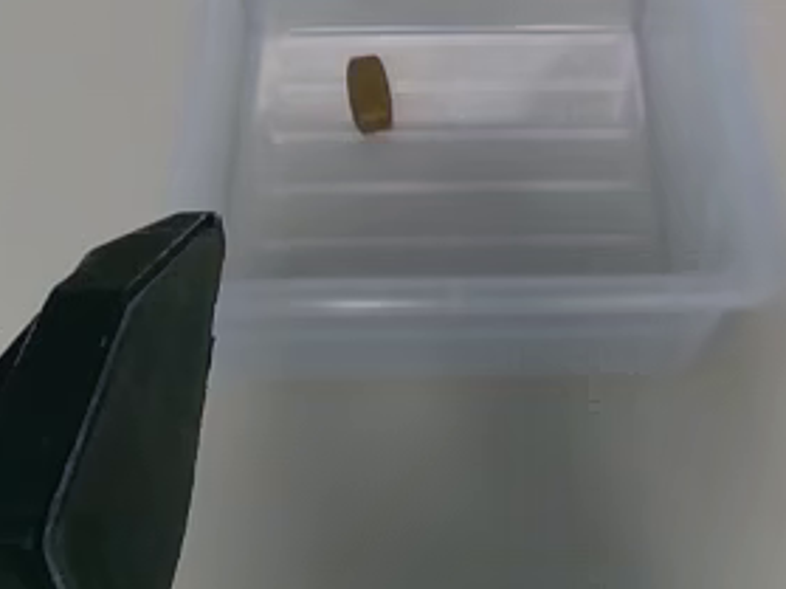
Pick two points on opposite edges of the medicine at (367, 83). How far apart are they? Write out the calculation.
Physical size ≈ 1.8 cm
Opposite edges: (364, 56), (374, 134)
Size in the image = sqrt((374 - 364)^2 + (134 - 56)^2) = 79 px
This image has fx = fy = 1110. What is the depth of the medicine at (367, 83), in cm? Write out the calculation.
Distance from the camera = focal length * physical size / size in the image = 1110 * 1.8 / 79 = 25.3 cm
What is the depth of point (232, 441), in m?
0.21
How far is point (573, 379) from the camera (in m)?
0.22
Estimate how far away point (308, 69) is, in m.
0.26
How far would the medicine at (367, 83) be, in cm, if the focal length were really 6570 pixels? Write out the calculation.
Distance from the camera = focal length * physical size / size in the image = 6570 * 1.8 / 79 = 149.7 cm
